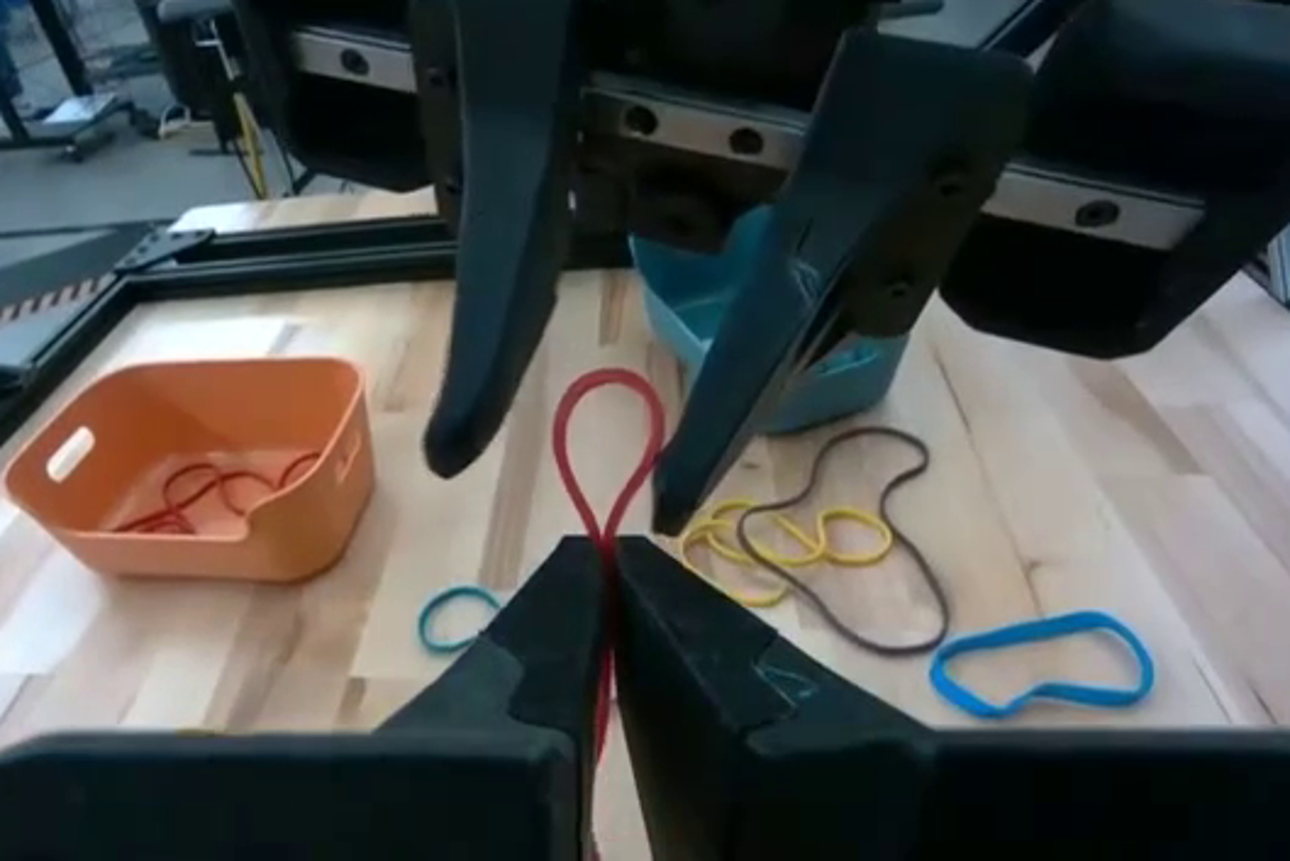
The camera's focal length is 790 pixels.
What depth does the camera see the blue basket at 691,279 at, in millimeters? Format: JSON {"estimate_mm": 478}
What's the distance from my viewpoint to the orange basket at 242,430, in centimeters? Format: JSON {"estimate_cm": 41.9}
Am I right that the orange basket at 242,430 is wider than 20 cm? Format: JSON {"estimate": false}
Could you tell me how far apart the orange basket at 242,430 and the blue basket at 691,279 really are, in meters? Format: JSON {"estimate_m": 0.273}
